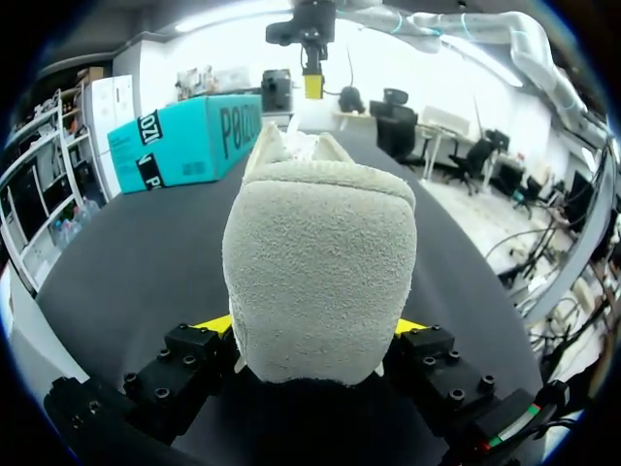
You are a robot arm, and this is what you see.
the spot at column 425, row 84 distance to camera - 2.20 m
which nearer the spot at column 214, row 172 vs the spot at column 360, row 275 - the spot at column 360, row 275
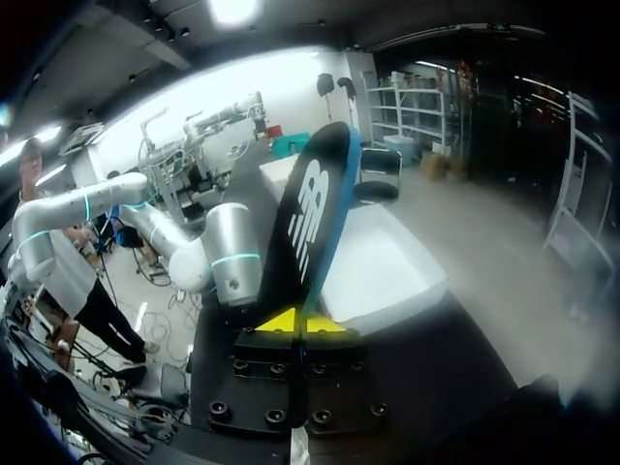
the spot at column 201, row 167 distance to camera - 3.21 m
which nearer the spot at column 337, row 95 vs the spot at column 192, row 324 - the spot at column 192, row 324
